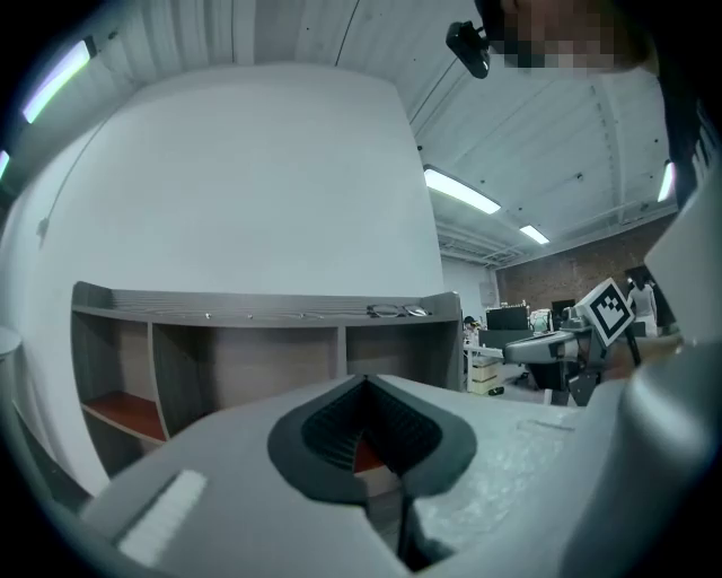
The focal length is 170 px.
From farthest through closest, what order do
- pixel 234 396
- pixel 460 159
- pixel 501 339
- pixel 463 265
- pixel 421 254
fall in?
pixel 463 265, pixel 501 339, pixel 460 159, pixel 421 254, pixel 234 396

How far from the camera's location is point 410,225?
0.49 meters

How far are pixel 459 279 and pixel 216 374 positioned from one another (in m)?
4.64

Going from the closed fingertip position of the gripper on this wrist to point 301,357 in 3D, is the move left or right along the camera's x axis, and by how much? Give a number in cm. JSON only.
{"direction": "left", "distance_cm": 13.9}

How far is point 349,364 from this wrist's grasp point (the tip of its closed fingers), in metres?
0.28

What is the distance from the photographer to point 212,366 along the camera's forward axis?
0.887ft

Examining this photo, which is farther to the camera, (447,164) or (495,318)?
(495,318)

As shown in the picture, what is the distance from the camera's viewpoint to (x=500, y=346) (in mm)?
1844

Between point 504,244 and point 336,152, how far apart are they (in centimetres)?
465.1

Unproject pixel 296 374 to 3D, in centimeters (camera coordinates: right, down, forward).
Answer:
(-14.2, 17.6, 32.7)

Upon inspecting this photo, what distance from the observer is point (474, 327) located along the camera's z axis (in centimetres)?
254.0

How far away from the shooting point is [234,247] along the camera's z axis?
1.049 ft

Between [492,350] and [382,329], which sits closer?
[382,329]

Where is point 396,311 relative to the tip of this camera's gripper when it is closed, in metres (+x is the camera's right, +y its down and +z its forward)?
(0.061, -0.013, 0.236)

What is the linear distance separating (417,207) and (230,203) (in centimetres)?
54.5

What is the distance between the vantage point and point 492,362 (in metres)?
2.19

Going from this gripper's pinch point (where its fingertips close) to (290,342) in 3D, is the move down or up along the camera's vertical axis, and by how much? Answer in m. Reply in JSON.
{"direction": "down", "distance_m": 0.055}

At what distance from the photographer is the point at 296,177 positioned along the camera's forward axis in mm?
392

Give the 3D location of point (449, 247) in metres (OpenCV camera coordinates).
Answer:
(2.007, -1.018, 3.644)

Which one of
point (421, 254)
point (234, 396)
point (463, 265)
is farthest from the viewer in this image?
point (463, 265)

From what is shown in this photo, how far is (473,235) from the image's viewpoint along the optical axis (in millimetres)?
2931

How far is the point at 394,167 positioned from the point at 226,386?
2.594ft

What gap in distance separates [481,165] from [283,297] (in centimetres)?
239.4

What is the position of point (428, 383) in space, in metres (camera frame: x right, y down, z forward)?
(0.173, 0.246, 0.406)

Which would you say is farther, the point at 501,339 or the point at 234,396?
the point at 501,339

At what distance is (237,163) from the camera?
34.2 centimetres

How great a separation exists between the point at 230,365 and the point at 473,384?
3092 millimetres
